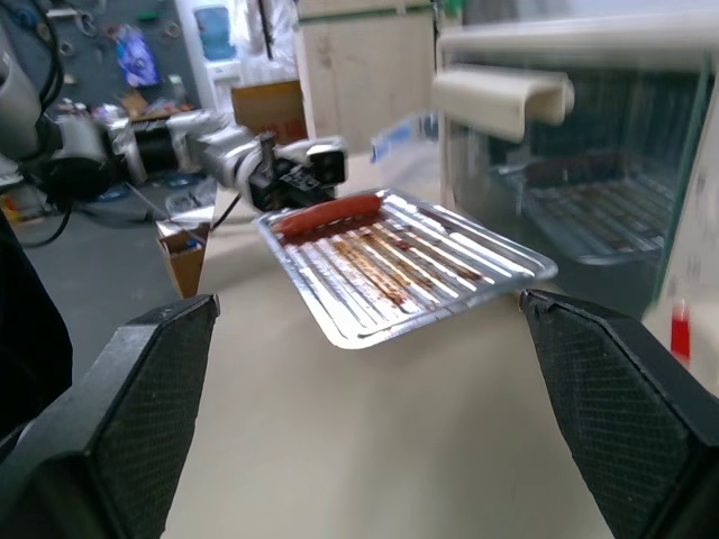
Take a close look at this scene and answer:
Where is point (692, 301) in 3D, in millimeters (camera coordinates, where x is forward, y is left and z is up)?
(191, -148, -14)

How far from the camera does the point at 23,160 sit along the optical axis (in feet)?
1.30

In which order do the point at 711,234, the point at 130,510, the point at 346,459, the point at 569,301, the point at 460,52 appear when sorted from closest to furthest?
the point at 130,510 → the point at 569,301 → the point at 711,234 → the point at 346,459 → the point at 460,52

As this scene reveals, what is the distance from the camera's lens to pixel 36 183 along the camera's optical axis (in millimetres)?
417

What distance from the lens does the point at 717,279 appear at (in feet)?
0.59

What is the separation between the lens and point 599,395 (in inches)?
2.89

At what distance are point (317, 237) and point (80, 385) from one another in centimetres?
31.2

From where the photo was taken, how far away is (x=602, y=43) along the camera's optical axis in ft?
0.71

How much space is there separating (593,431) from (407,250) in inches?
10.18

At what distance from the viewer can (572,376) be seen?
82mm

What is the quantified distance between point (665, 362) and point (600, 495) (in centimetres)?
2.6

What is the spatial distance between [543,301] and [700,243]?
0.459 ft

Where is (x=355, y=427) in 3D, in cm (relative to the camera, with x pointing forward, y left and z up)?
(26.7, -0.1, -9.6)

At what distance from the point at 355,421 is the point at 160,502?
0.697ft

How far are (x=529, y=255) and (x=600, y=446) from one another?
222 millimetres

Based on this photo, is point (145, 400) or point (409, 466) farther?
point (409, 466)

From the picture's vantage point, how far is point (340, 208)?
38.5 cm

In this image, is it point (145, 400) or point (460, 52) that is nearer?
point (145, 400)

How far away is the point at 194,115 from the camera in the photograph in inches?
19.88

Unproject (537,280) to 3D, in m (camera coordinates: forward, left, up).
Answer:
(0.268, -0.111, -0.007)

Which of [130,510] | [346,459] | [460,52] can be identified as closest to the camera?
[130,510]

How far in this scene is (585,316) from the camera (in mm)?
78

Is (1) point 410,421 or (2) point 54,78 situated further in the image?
(2) point 54,78
